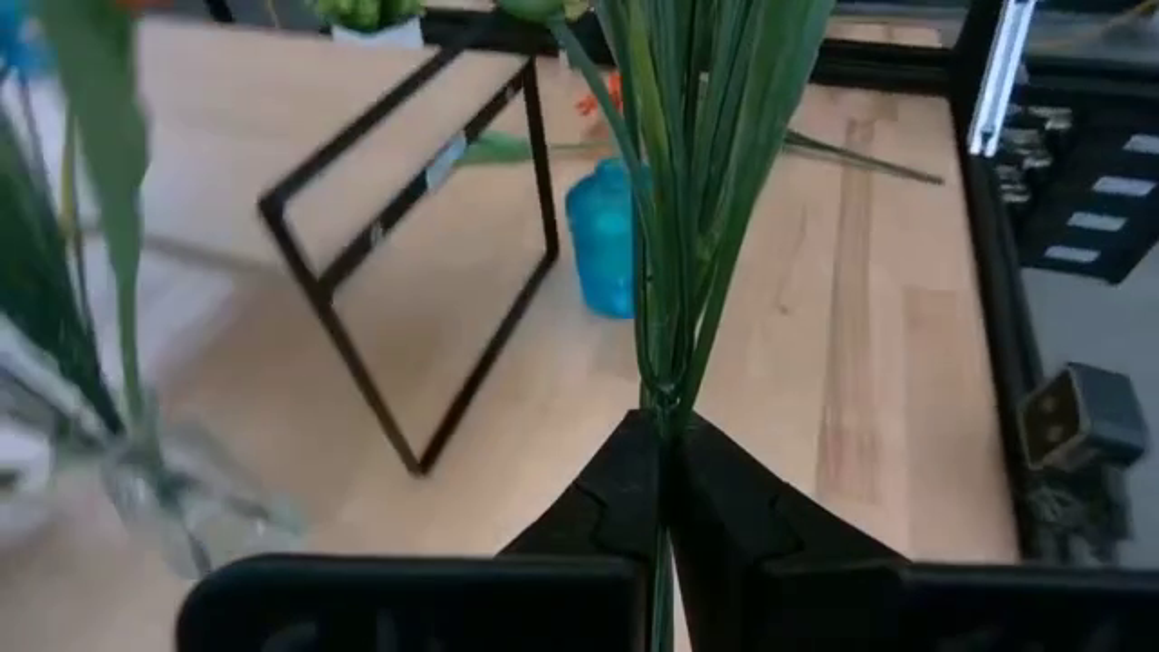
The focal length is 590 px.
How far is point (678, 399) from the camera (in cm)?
10.0
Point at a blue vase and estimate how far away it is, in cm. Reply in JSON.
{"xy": [602, 192], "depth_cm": 35.2}
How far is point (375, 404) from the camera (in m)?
0.272
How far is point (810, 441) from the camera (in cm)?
33.3
